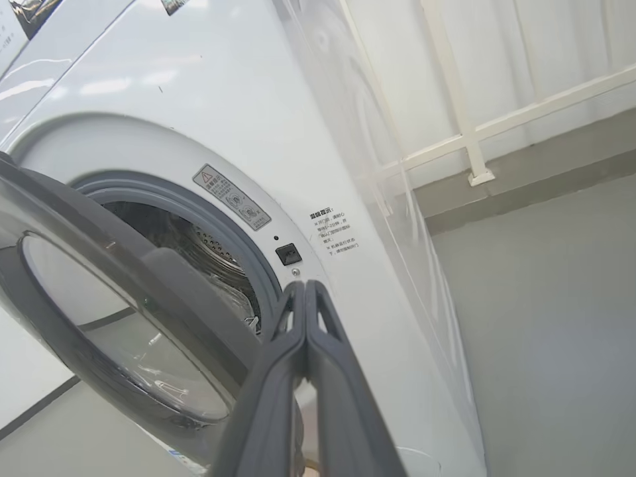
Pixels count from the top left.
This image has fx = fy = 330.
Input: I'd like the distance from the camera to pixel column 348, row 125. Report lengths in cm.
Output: Approximately 29.6 centimetres.
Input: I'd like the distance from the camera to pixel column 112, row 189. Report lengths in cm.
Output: 31.7 centimetres from the camera.
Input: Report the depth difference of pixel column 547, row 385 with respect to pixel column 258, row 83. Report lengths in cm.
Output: Close to 31.9 centimetres.
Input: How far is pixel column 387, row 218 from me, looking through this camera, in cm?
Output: It's about 33.0 centimetres away.
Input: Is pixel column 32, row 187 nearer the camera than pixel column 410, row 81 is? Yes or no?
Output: Yes
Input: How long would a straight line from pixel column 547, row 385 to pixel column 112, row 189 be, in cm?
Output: Approximately 69.7 centimetres.
